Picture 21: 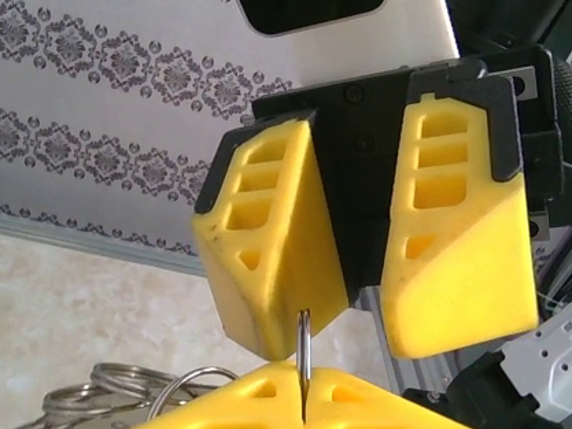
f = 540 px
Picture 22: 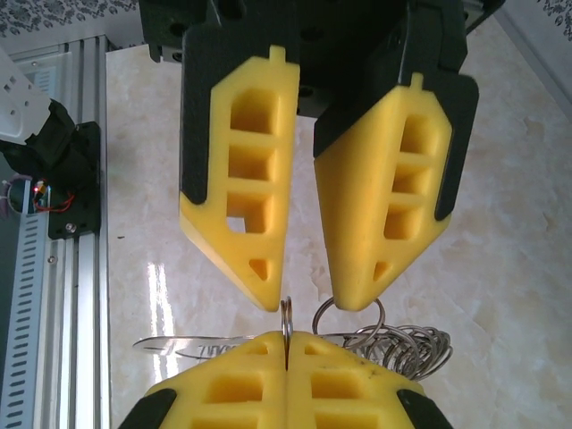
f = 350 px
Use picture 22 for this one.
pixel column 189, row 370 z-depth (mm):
71
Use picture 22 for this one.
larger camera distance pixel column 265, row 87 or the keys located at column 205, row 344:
keys located at column 205, row 344
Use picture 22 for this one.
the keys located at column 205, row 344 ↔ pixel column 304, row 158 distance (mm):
291
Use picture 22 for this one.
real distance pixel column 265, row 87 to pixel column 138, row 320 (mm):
435
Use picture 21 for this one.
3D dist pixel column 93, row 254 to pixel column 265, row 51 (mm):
310
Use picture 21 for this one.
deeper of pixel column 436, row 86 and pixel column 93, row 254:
pixel column 93, row 254
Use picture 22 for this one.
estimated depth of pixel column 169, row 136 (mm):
560
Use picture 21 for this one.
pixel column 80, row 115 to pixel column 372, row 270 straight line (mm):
557
